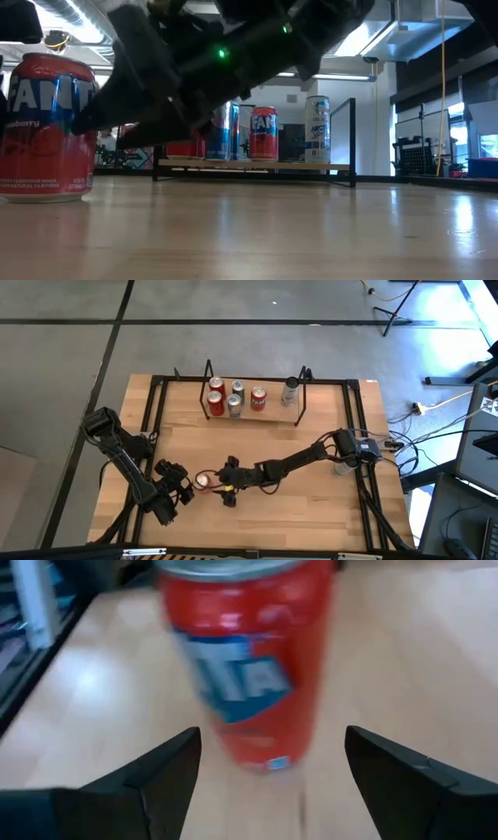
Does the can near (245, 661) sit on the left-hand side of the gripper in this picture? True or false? true
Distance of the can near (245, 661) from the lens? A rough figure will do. 9 cm
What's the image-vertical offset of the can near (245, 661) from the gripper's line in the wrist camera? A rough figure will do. up 4 cm
